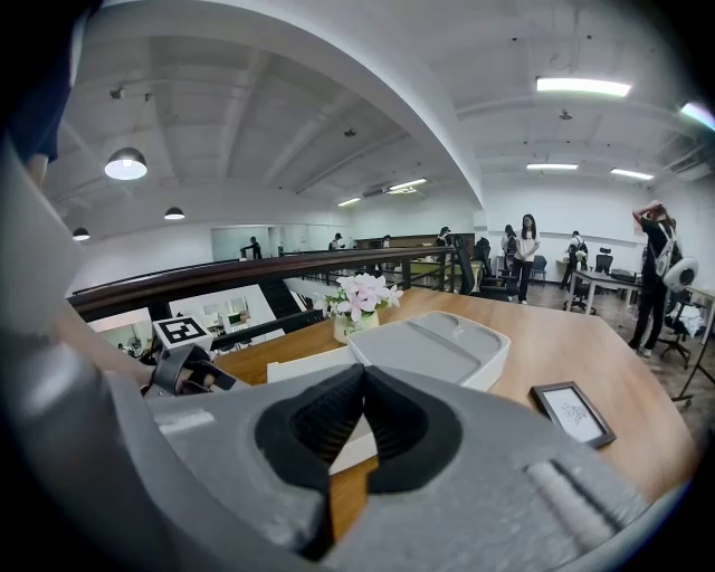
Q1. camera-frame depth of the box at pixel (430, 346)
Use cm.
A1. around 27cm

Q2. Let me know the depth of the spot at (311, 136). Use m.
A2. around 2.81m

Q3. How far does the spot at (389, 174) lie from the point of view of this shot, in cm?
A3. around 468cm

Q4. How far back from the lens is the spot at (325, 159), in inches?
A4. around 146in

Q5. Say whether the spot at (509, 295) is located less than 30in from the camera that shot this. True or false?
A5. false

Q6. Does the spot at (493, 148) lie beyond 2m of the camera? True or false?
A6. true

